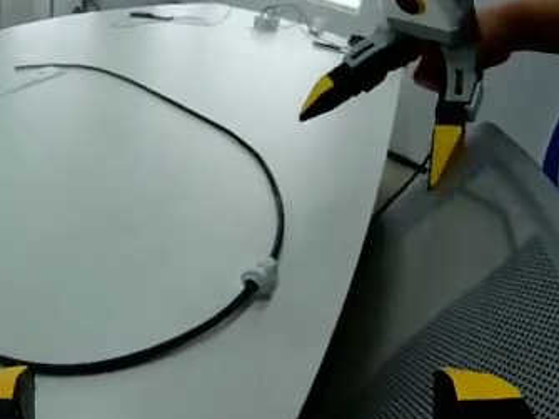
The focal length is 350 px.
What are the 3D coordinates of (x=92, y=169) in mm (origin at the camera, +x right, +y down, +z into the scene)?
(-194, -44, 332)

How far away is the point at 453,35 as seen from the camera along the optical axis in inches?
9.33

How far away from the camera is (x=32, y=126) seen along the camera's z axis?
0.370m

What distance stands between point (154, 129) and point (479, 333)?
41.8 cm

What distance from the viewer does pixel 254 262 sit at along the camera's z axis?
292 millimetres

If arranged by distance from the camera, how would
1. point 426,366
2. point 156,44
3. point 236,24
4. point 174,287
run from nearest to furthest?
point 426,366 → point 174,287 → point 156,44 → point 236,24

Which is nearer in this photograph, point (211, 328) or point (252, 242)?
point (211, 328)

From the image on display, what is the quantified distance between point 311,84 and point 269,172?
45.5 centimetres

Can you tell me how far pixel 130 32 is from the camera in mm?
869

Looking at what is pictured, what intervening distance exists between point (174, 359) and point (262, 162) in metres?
0.266

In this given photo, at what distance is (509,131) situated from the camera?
1.963 meters

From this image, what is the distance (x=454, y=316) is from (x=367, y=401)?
8.7 cm

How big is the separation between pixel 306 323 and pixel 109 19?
1221 millimetres

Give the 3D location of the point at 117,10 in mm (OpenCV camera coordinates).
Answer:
(-642, -838, 1189)

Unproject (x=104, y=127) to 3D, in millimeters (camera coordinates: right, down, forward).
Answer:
(-221, -107, 405)

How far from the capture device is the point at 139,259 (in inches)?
10.22

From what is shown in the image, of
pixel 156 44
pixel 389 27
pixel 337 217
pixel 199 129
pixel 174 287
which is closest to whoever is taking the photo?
pixel 174 287

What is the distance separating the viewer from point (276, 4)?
7.412 ft

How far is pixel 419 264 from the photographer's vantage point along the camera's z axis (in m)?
0.300

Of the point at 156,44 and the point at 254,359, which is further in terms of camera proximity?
the point at 156,44

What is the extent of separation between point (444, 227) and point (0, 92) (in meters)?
0.657

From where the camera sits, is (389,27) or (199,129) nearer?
(389,27)

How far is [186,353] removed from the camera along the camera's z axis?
0.210m
